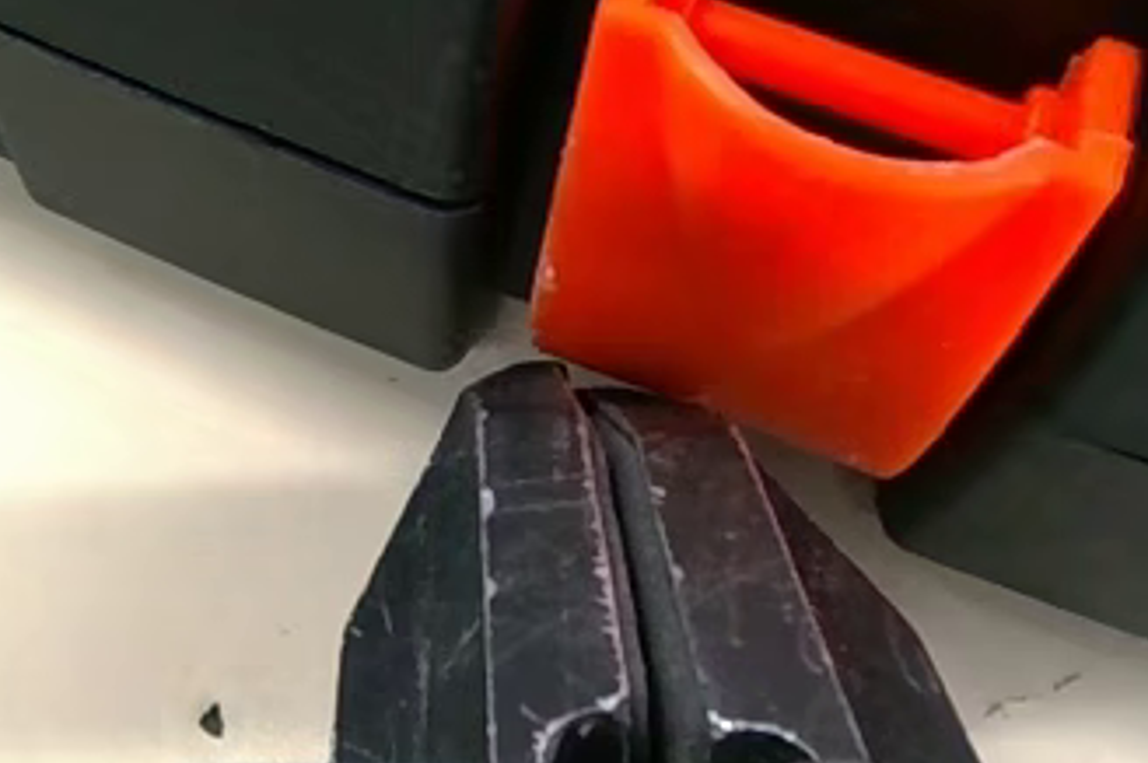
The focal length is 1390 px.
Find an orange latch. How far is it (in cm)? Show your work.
Location: (831, 264)
Edge pixels: (570, 112), (1053, 279)
Span in pixels = √((1053 − 570)² + (279 − 112)²) = 511 px
True span ≈ 2.5 cm
Distance from the camera = focal length × true span ÷ span in pixels = 1390 × 2.5 ÷ 511 = 6.8 cm
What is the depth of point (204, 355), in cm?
11.0
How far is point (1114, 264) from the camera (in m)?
0.069
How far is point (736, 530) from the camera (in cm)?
7.0
